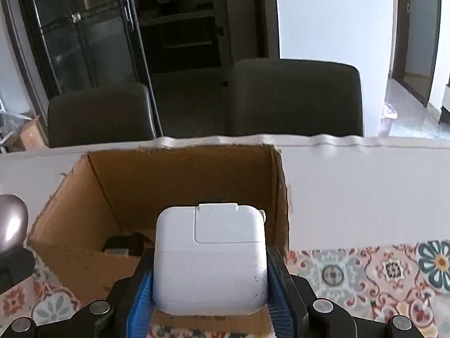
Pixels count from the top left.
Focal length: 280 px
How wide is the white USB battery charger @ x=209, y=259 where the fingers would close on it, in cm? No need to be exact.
Approximately 4 cm
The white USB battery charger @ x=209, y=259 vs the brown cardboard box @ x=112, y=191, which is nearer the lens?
The white USB battery charger
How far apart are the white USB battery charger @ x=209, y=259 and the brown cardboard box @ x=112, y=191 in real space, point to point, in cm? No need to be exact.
Approximately 29 cm
